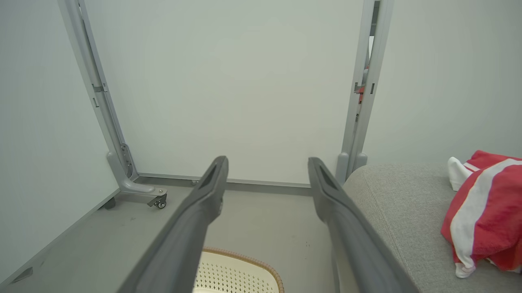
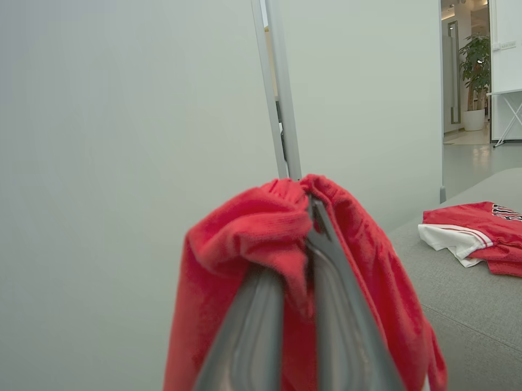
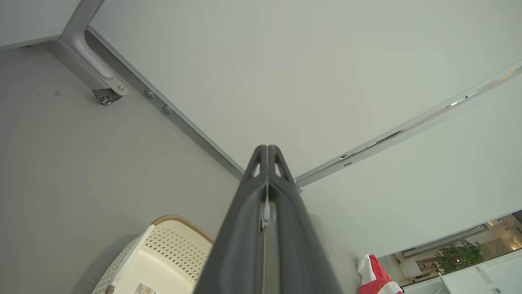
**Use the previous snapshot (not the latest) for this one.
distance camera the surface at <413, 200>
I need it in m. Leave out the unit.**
1.141

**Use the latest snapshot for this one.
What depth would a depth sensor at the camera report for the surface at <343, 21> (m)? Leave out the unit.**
0.575

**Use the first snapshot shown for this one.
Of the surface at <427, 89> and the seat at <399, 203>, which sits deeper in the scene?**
surface at <427, 89>

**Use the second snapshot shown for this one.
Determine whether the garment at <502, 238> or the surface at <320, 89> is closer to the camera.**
garment at <502, 238>

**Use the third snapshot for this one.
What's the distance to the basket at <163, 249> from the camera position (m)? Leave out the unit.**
0.476

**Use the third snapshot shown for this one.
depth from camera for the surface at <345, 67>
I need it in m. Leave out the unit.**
0.650

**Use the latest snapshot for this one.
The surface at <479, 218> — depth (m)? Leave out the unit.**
1.097

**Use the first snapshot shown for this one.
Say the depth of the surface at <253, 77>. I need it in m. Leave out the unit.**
0.705

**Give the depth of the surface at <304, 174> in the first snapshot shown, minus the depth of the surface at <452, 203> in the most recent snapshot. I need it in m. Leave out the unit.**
-0.191

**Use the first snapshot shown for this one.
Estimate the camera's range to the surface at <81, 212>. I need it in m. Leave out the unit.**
0.682

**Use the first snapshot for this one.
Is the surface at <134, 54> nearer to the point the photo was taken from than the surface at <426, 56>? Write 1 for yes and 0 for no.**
0

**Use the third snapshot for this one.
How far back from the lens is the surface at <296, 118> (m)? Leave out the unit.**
0.761

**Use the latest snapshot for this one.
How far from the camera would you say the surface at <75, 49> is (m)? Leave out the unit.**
0.497

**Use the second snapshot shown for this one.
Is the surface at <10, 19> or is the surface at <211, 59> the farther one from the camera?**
surface at <211, 59>

